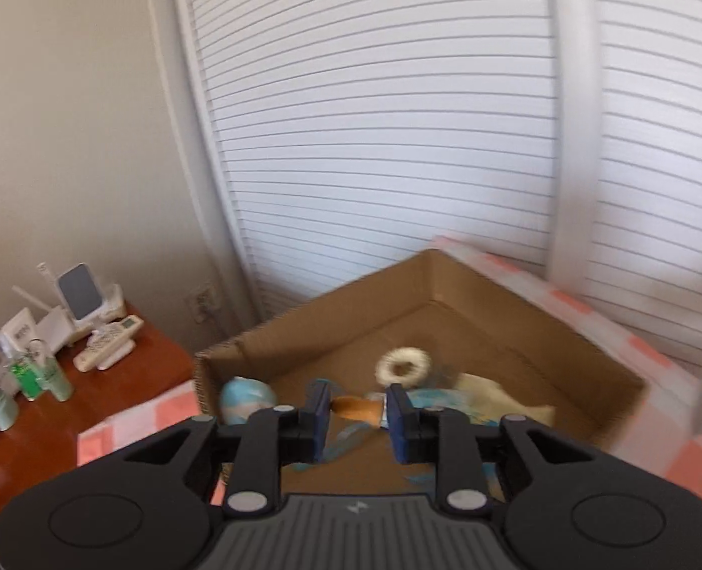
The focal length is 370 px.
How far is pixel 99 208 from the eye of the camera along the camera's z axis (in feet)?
2.176

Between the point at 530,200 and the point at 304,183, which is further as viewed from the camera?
the point at 304,183

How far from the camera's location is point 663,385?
248 millimetres

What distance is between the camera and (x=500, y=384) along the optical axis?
285mm

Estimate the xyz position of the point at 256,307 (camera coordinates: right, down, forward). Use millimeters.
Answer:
(-274, 63, 1060)

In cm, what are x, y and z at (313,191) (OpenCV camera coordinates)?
(-7.0, -17.5, 67.6)

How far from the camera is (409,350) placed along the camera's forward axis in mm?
319

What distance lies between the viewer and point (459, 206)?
50.3cm

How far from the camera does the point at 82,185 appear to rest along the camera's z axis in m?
0.619

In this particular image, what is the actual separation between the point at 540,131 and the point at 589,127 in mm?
75

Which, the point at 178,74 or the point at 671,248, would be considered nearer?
the point at 671,248

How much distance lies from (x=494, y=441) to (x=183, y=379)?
0.459 m

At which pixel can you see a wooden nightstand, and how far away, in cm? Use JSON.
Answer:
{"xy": [126, 368], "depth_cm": 48.8}

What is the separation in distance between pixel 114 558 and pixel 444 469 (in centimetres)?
6.6

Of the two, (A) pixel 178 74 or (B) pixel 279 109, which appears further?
(A) pixel 178 74

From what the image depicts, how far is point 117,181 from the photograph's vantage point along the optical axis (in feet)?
2.235

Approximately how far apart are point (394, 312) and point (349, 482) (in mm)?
187

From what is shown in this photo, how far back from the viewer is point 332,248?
726 mm
